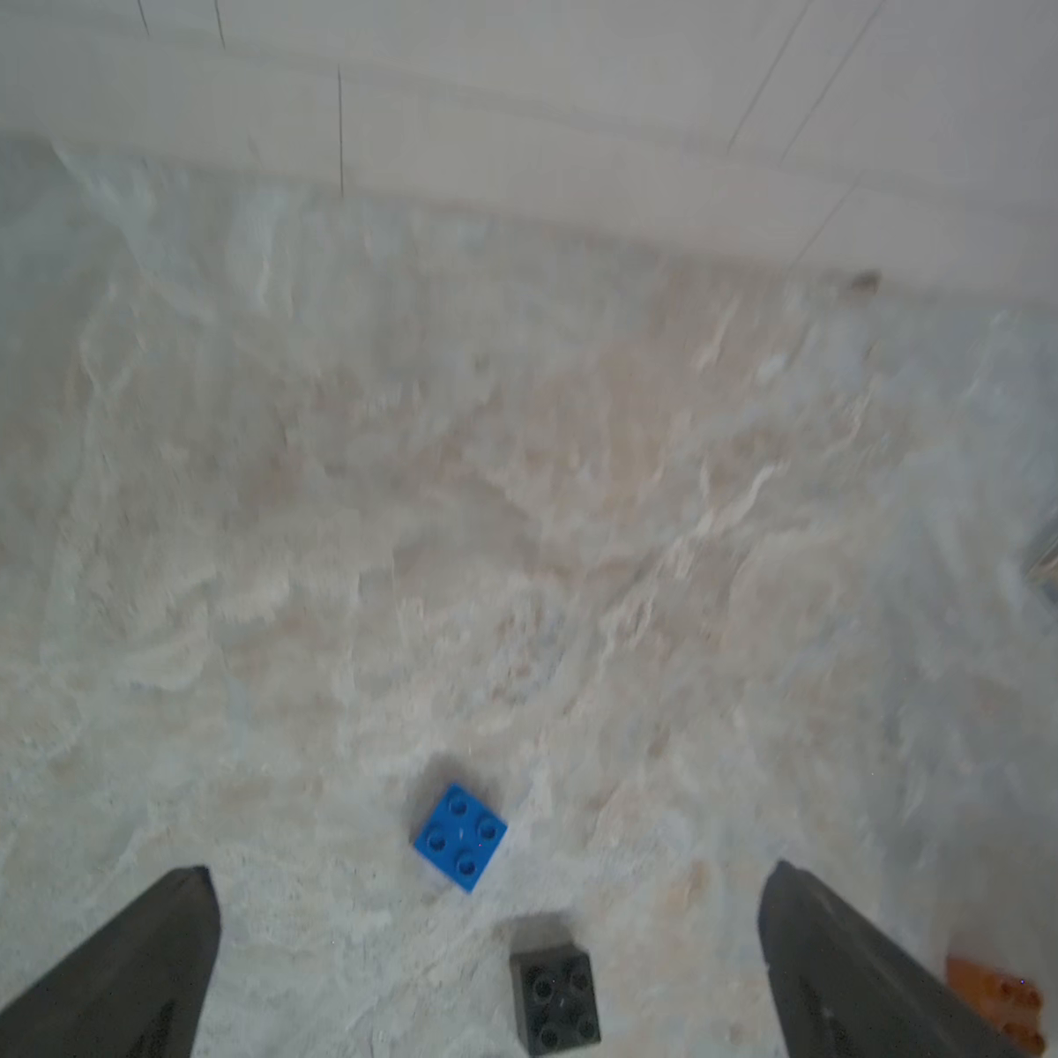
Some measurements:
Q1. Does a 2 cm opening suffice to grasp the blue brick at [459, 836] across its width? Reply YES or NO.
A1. NO

